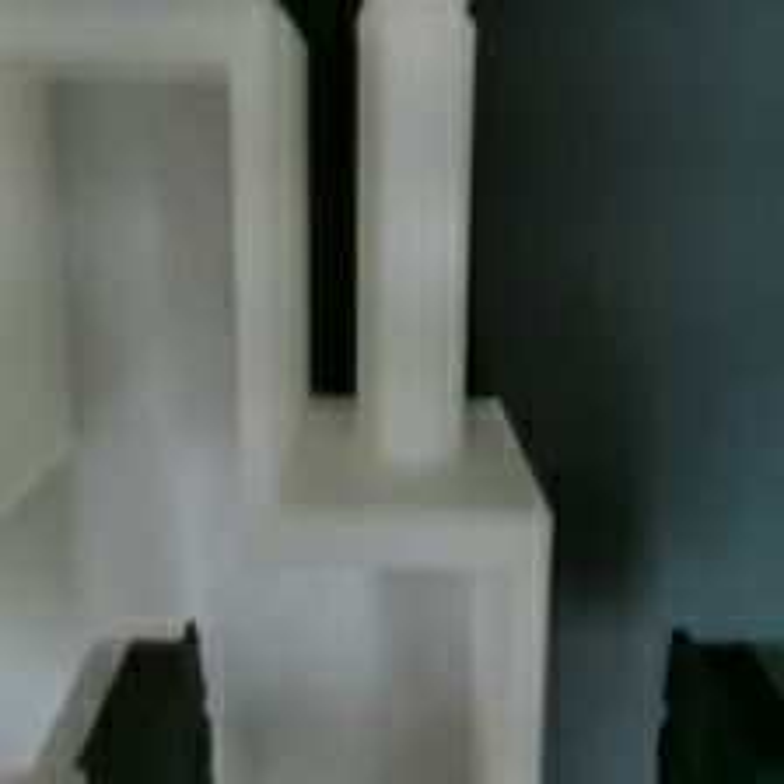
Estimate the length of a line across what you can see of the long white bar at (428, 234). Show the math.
Actual size ≈ 1.3 cm
Edge pixels: (362, 234), (467, 234)
Size in pixels = 467 - 362 = 105 px
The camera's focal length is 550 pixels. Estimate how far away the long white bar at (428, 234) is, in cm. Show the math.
Depth = focal length · actual size / size in pixels = 550 · 1.3 / 105 = 6.8 cm
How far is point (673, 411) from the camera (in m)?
0.092
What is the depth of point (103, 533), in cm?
8.8
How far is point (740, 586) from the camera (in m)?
0.096
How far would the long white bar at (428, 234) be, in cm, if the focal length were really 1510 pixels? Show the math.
Depth = focal length · actual size / size in pixels = 1510 · 1.3 / 105 = 18.7 cm
